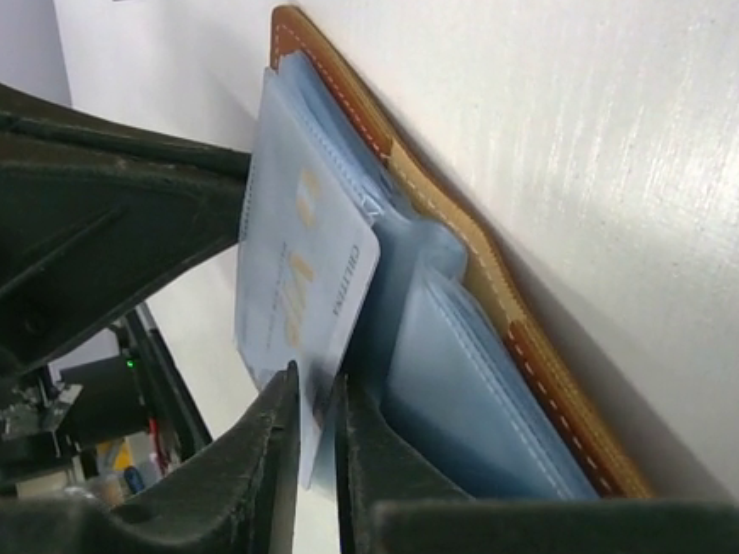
Which is nearer to the camera, would you say: pixel (284, 434) or pixel (24, 96)?
[a] pixel (24, 96)
[b] pixel (284, 434)

b

quick q: pixel (624, 248) under 4 centimetres from the cam?
[a] Yes
[b] No

b

How far is pixel (211, 294) from where the picture was taken?
[a] 14.4 centimetres
[b] 28.2 centimetres
[c] 55.0 centimetres

b

What distance is pixel (699, 457) from the camera at?
[a] 17.2 centimetres
[b] 8.0 centimetres

b

please estimate depth for pixel (90, 121)
[a] 45.1 centimetres
[b] 27.3 centimetres
[c] 16.6 centimetres
[d] 10.0 centimetres

c

What's the spatial distance between pixel (447, 194) and pixel (284, 434)?
[a] 25.3 centimetres
[b] 4.7 centimetres
[c] 8.3 centimetres
[d] 14.5 centimetres

b

